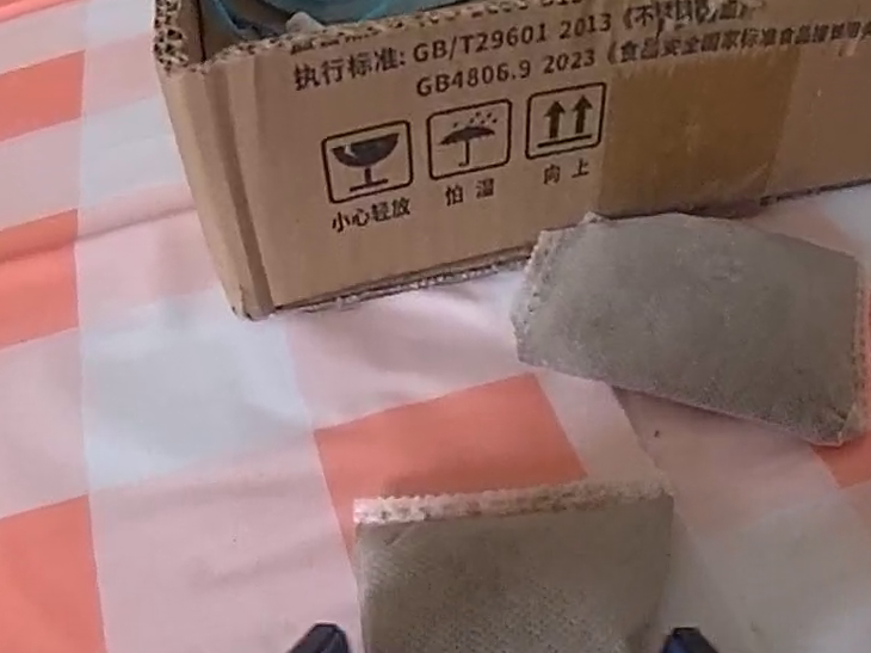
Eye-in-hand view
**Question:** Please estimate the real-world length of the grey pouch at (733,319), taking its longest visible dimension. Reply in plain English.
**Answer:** 9.1 centimetres end to end.

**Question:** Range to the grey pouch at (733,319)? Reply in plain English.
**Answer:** It's about 20.8 centimetres away.

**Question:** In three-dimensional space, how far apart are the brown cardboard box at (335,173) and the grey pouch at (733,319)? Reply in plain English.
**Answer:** About 10.0 centimetres.

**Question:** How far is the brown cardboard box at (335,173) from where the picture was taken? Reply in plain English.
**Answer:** That's 19.3 centimetres.

